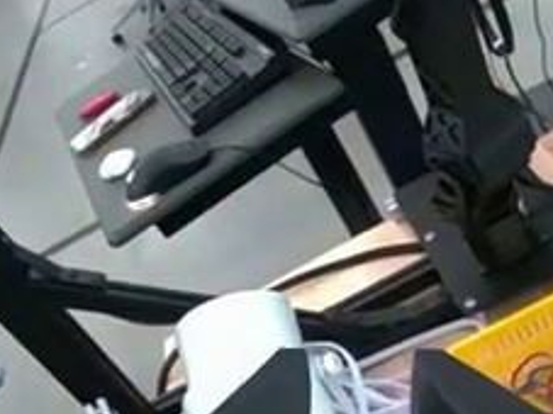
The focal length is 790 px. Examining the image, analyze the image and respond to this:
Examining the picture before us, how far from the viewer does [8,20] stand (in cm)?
517.1

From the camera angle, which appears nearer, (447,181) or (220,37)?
(447,181)

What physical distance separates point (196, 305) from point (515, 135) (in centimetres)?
27.7

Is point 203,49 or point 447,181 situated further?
point 203,49

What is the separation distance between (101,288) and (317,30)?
1.560ft

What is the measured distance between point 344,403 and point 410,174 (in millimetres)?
535

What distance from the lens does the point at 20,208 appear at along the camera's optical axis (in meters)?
3.361

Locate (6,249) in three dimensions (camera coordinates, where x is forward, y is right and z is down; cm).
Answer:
(58.7, -20.0, 3.2)

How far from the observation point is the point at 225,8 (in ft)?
4.179

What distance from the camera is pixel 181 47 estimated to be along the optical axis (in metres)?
1.270

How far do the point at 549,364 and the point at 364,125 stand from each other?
19.80 inches

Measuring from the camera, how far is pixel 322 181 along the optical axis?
1.583m

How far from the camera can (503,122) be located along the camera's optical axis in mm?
585

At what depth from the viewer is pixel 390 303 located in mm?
725

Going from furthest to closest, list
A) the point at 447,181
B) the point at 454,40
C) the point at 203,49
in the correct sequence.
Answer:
the point at 203,49 > the point at 447,181 > the point at 454,40

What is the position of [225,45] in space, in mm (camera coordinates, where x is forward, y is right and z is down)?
(1178, -75, -237)

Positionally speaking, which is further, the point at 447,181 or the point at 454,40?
the point at 447,181

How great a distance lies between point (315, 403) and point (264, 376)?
46.1 cm

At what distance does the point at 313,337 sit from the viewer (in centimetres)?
66.4

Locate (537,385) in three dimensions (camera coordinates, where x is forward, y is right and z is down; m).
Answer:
(0.580, 0.194, 0.133)

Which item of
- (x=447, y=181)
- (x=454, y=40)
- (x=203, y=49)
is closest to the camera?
(x=454, y=40)

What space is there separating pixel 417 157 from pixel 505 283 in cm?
41.1

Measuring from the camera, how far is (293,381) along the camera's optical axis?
93 millimetres
